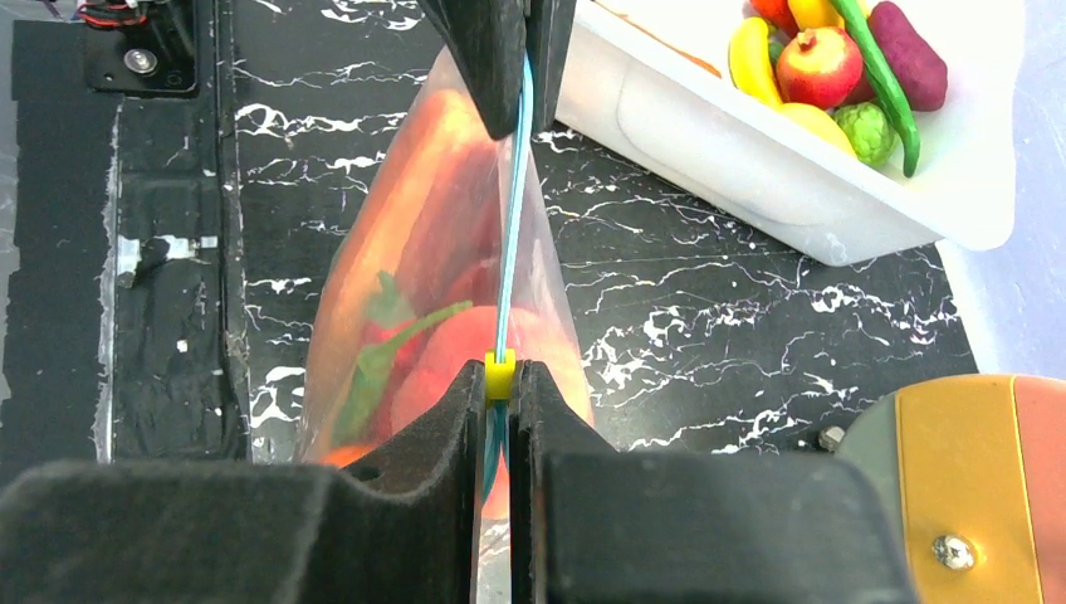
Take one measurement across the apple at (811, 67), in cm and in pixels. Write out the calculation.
Real span: about 7.4 cm
Endpoints: (776, 67), (862, 67)
Span in pixels = 862 - 776 = 86 px
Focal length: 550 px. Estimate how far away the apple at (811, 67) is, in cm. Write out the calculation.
Distance = focal length * real span / span in pixels = 550 * 7.4 / 86 = 47.3 cm
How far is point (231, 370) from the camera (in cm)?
36.9
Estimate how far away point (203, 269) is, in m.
0.378
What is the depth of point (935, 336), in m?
0.571
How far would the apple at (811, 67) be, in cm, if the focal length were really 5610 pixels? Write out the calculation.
Distance = focal length * real span / span in pixels = 5610 * 7.4 / 86 = 482.7 cm
